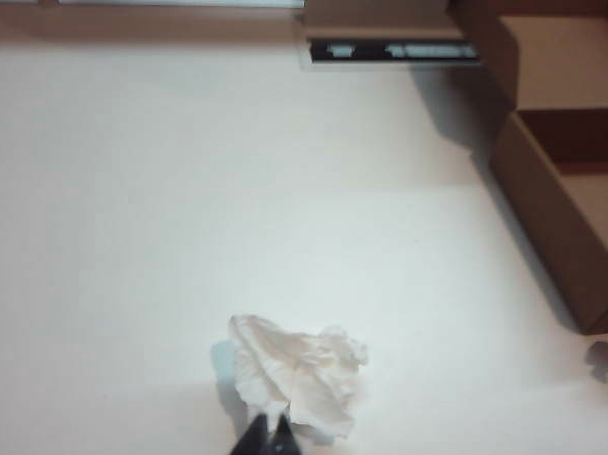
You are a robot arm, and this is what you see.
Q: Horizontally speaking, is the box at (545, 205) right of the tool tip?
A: Yes
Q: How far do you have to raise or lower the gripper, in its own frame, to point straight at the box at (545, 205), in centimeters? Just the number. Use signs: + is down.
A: 6.9
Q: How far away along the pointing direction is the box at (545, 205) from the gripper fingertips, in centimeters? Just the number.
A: 27.1
